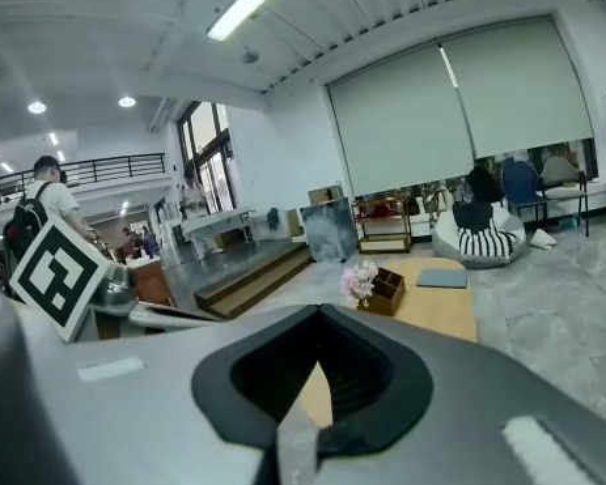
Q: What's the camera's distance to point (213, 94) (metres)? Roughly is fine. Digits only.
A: 2.2
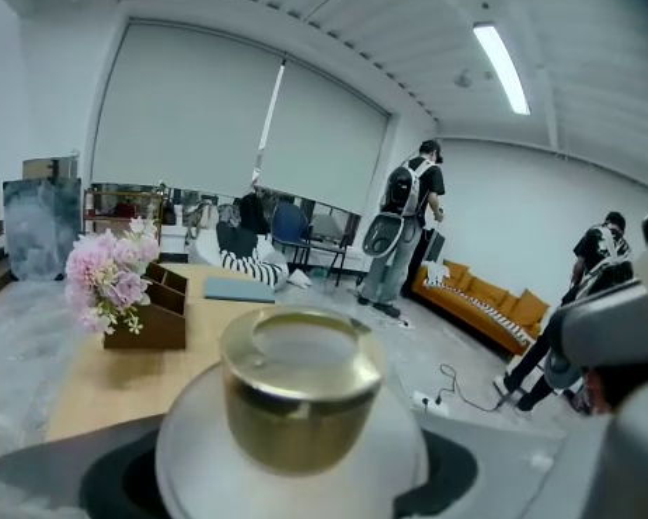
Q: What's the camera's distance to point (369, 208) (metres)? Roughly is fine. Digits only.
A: 3.1
